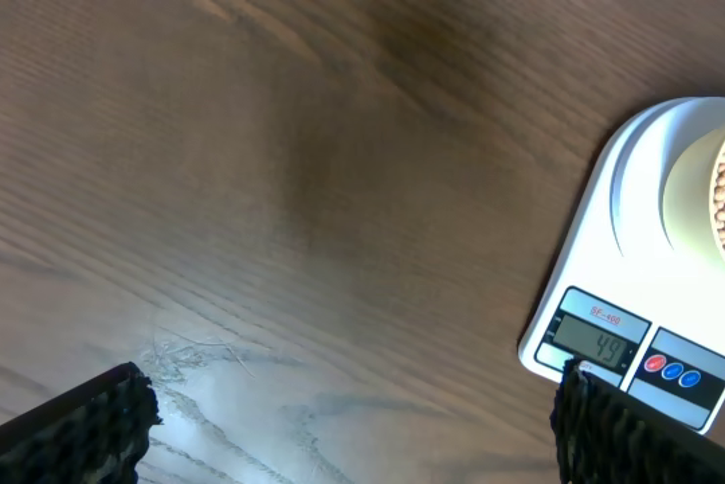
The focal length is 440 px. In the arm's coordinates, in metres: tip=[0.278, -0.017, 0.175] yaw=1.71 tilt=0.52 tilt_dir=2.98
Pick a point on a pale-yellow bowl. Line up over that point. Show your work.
Pale-yellow bowl: pixel (690, 186)
Spot straight below the gripper: (306, 307)
Offset right in the image ~ 0.208 m
Offset up in the image ~ 0.073 m
Image right, in the arm's axes = (cos(yaw), sin(yaw)) = (cos(1.71), sin(1.71)) = (-0.139, 0.990)
Image up, in the arm's axes = (-sin(yaw), cos(yaw)) = (-0.990, -0.139)
Move = offset right * image right + offset up * image up = 0.208 * (-0.139, 0.990) + 0.073 * (-0.990, -0.139) = (-0.101, 0.196) m
Goal = tip + move = (0.278, -0.017) + (-0.101, 0.196) = (0.177, 0.179) m
Distance to move = sqrt((-0.101)**2 + 0.196**2) = 0.220 m
Lined up already (within 0.02 m)? 0.220 >= 0.02, so no
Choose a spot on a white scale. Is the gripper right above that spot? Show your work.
White scale: pixel (639, 311)
Spot straight below the gripper: (306, 307)
Offset right in the image ~ 0.218 m
Offset up in the image ~ -0.001 m
Image right, in the arm's axes = (cos(yaw), sin(yaw)) = (cos(1.71), sin(1.71)) = (-0.139, 0.990)
Image up, in the arm's axes = (-sin(yaw), cos(yaw)) = (-0.990, -0.139)
Move = offset right * image right + offset up * image up = 0.218 * (-0.139, 0.990) + (-0.001) * (-0.990, -0.139) = (-0.029, 0.216) m
Goal = tip + move = (0.278, -0.017) + (-0.029, 0.216) = (0.249, 0.199) m
Distance to move = sqrt((-0.029)**2 + 0.216**2) = 0.218 m
Lined up (within 0.02 m)? 0.218 >= 0.02, so no
